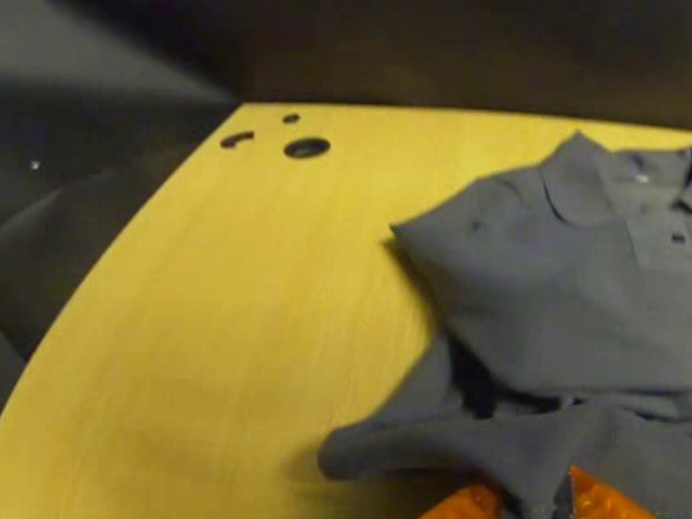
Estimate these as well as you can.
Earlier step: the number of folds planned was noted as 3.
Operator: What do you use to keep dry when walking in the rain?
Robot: An umbrella or a raincoat
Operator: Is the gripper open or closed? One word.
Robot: Open
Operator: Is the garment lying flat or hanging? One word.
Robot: Lying
Operator: What's the camera's distance to the point at [289, 154], in inches? Return JSON.
Robot: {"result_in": 23.1}
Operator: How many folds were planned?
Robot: The plan was for 3 folds.
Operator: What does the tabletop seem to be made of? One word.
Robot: Wood
